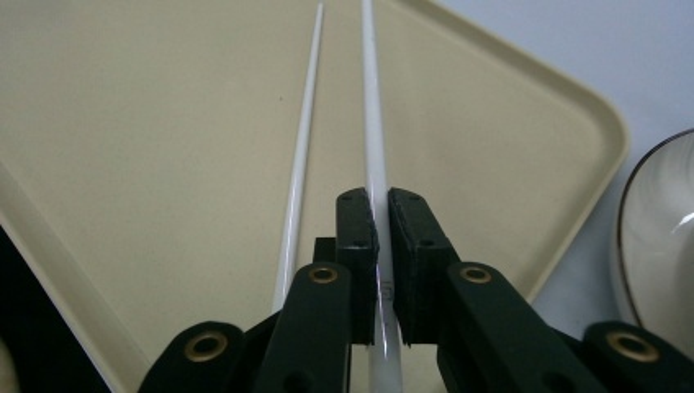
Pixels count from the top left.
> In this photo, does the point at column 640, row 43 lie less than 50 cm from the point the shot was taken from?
Yes
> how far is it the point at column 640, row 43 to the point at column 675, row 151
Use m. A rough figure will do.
0.12 m
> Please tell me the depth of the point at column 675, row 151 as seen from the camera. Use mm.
164 mm
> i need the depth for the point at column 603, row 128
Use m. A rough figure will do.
0.20 m
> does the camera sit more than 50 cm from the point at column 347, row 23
No
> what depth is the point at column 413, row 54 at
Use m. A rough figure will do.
0.23 m
